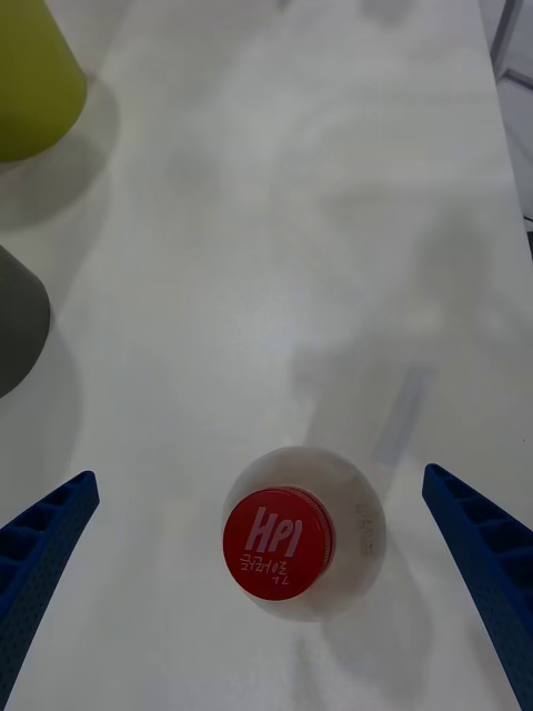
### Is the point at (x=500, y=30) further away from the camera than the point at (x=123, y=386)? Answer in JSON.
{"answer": true}

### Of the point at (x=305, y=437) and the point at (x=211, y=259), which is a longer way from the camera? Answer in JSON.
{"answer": "point at (x=211, y=259)"}

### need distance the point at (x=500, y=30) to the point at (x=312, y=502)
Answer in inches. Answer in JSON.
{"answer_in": 61.5}

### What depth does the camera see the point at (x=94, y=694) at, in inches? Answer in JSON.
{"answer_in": 12.3}

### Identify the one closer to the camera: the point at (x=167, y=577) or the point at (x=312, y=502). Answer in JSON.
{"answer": "point at (x=312, y=502)"}

